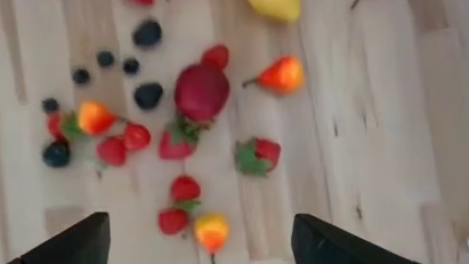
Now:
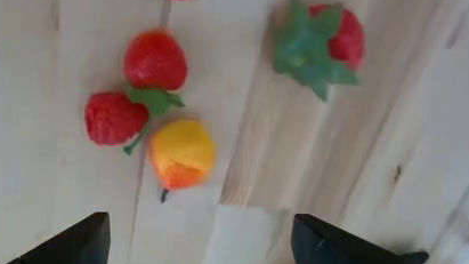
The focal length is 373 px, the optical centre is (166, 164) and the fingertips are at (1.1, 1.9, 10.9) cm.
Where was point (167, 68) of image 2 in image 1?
[188, 188]
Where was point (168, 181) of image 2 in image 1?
[207, 244]
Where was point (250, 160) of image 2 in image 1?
[256, 228]
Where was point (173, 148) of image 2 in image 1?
[203, 225]
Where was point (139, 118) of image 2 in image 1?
[183, 216]
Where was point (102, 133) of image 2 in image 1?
[168, 229]
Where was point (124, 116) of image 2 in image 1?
[175, 216]
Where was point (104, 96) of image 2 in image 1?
[164, 211]
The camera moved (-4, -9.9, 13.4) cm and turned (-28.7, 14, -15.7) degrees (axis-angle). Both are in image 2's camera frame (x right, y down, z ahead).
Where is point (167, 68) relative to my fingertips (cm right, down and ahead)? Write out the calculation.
Same point in image 1: (188, 188)
Lens distortion: small
Corrected for the turn = (188, 188) rotated by (28.7, -14, 15.7) degrees = (113, -18)
Shift in y = -18 - 68 = -86 px
Pixels from centre = -18 - 164 = -182 px
Depth = (focal length * move down - pixels from centre * move ahead) / shift = (373 * (-9.9) - (-182) * 13.4) / (-86) = (-3692.7 - (-2438.8)) / (-86) = -1253.9 / (-86) = 14.6 cm
Right of the camera = (x - centre x) * depth / focal length = (167 - 166) * 14.6 / 373 = 0.0 cm
Down from the camera = (y - centre y) * depth / focal length = (68 - 164) * 14.6 / 373 = -3.8 cm
From the fingertips = (right, down, depth) - fingertips = (0.0, -3.8, 14.6) - (1.1, 1.9, 10.9) = (-1.1, -5.7, 3.7) cm
Between the fingers? no
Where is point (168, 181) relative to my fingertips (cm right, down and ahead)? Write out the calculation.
Same point in image 1: (207, 244)
Lens distortion: small
Corrected for the turn = (207, 244) rotated by (28.7, -14, 15.7) degrees = (117, 50)
Shift in y = 50 - 181 = -131 px
Pixels from centre = 50 - 164 = -114 px
Depth = (focal length * move down - pixels from centre * move ahead) / shift = (373 * (-9.9) - (-114) * 13.4) / (-131) = (-3692.7 - (-1527.6)) / (-131) = -2165.1 / (-131) = 16.5 cm
Right of the camera = (x - centre x) * depth / focal length = (168 - 166) * 16.5 / 373 = 0.1 cm
Down from the camera = (y - centre y) * depth / focal length = (181 - 164) * 16.5 / 373 = 0.8 cm
From the fingertips = (right, down, depth) - fingertips = (0.1, 0.8, 16.5) - (1.1, 1.9, 10.9) = (-1.0, -1.1, 5.6) cm
Between the fingers? no
